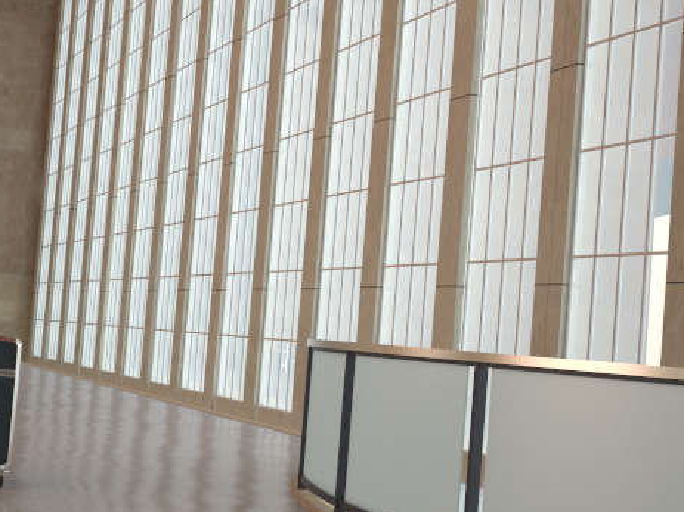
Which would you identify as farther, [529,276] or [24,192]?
[24,192]

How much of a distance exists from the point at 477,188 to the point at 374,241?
393 centimetres

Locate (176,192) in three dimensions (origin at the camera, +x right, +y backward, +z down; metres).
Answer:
(-5.22, -41.00, -2.00)

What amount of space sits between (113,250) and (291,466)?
31.0 metres

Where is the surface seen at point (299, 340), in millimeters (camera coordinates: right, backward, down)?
(-1000, -30249, 1953)

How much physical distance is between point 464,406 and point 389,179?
1622 cm

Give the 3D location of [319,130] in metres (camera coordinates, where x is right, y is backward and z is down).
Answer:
(-0.52, -30.34, -2.91)

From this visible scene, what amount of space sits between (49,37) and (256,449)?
4484cm

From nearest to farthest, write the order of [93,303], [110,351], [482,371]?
1. [482,371]
2. [110,351]
3. [93,303]

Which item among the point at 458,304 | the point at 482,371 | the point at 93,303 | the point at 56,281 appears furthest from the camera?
the point at 56,281

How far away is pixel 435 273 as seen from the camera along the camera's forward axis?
24.8 meters

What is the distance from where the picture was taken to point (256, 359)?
3267cm

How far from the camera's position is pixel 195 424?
24.6m

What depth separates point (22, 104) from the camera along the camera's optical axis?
199 ft

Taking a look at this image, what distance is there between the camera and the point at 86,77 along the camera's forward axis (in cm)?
5433

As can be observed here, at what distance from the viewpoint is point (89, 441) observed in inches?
751

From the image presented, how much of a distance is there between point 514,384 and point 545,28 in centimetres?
1278

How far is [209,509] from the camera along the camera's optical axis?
42.3 feet

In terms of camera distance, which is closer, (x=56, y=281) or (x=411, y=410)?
(x=411, y=410)

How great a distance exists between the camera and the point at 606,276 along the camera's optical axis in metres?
19.9

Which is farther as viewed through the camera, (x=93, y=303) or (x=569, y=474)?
(x=93, y=303)

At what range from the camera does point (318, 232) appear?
29834mm

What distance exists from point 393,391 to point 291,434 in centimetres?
1225
